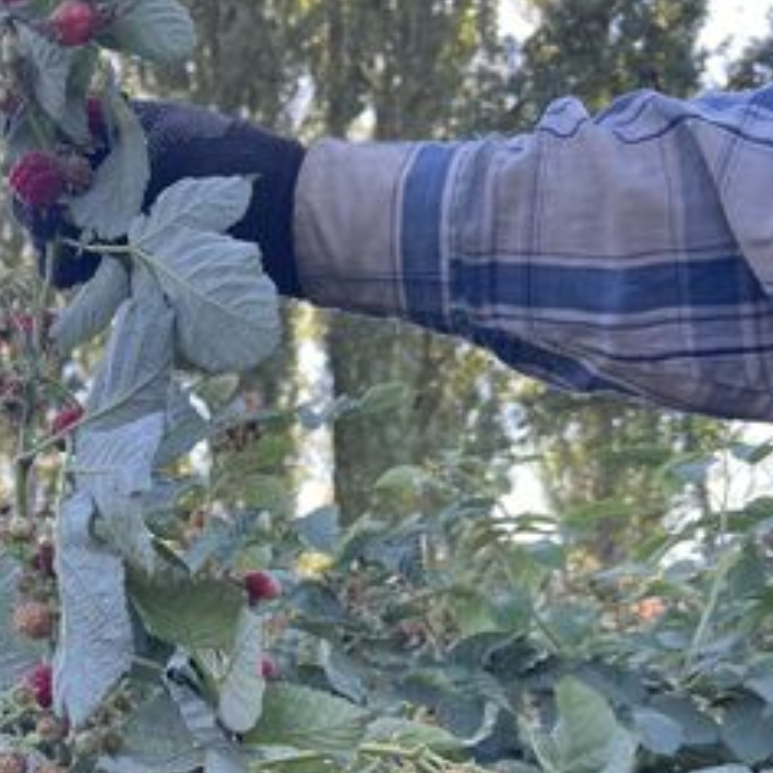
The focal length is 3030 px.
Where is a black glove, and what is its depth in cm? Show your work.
Position in the image: (198, 162)
Edges: (24, 221), (299, 168)
Size in the image = sqrt((299 - 24)^2 + (221 - 168)^2) = 280 px
Real size: about 13.8 cm
Depth = focal length * real size / size in the image = 3030 * 13.8 / 280 = 149.3 cm
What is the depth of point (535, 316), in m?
1.527
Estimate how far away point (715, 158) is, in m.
1.469
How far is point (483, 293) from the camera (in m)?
1.536
